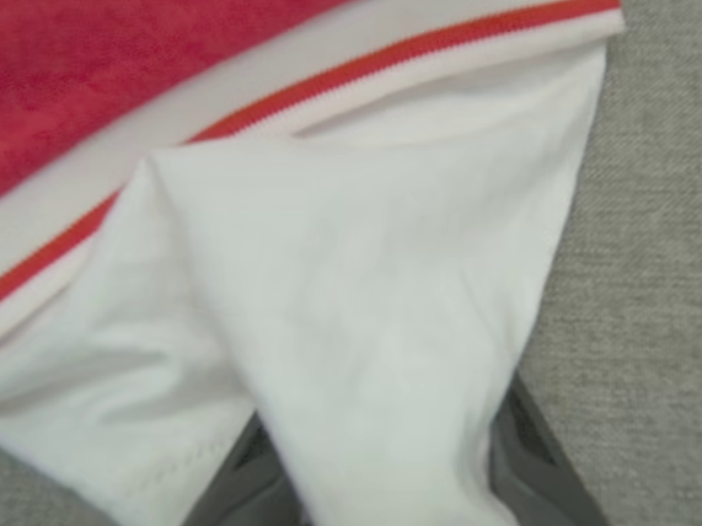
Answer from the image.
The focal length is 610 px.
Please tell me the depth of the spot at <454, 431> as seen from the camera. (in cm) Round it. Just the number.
8
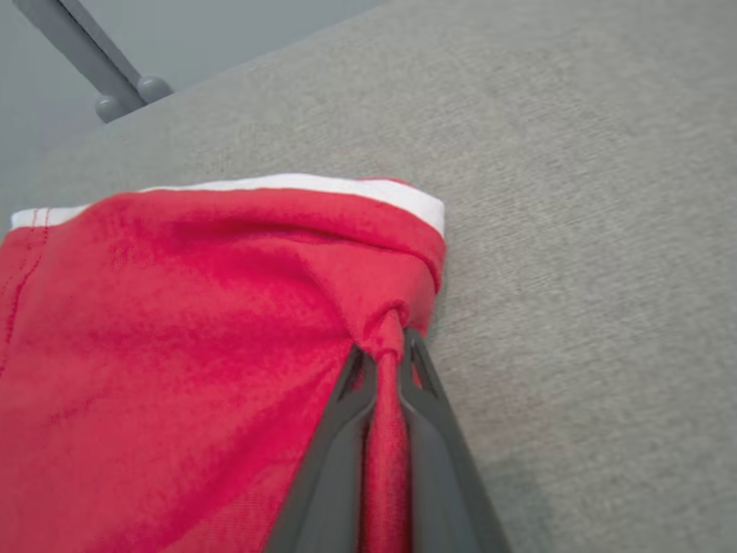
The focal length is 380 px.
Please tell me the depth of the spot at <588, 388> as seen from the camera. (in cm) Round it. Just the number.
10
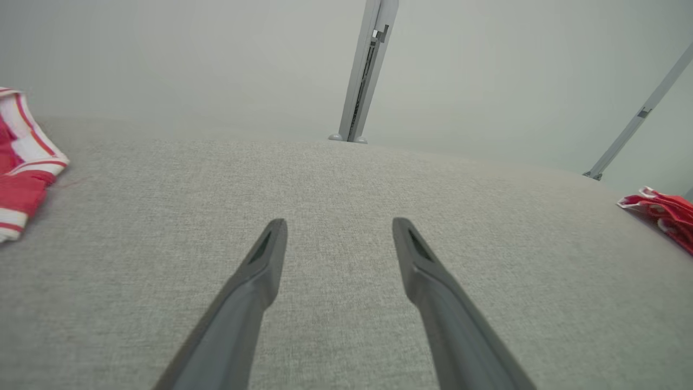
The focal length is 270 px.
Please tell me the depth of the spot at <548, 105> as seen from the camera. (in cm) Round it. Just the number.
79
